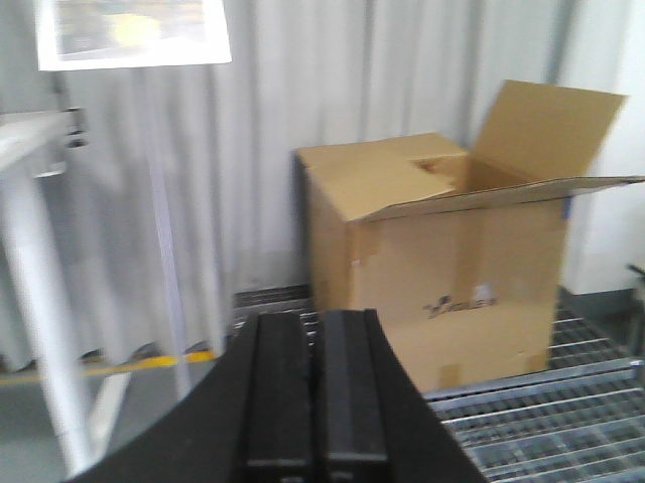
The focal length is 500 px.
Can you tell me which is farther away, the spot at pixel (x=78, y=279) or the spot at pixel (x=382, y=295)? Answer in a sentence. The spot at pixel (x=78, y=279) is further.
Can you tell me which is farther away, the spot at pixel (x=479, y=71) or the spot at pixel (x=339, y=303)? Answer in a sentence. The spot at pixel (x=479, y=71) is further.
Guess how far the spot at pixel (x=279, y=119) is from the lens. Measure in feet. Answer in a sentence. The camera is 5.0 feet from the spot at pixel (x=279, y=119).
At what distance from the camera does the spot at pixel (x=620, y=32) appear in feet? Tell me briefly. Close to 4.8 feet.
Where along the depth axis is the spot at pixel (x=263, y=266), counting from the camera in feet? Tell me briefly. Maybe 5.7 feet.
